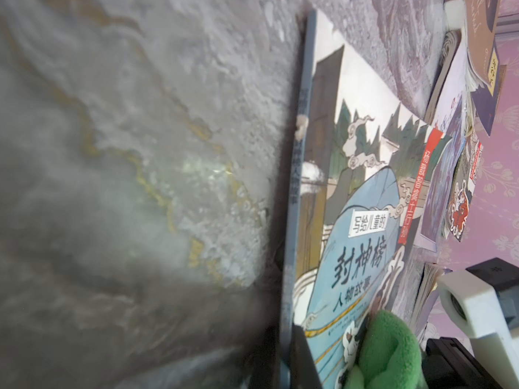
From the wrist camera's view, on which side of the gripper, right or left, could another object sit while sharing the book @ (368, 151)'s side?
right
Would a small pan to the left move the book @ (368, 151) closer to the edge of the picture?
yes
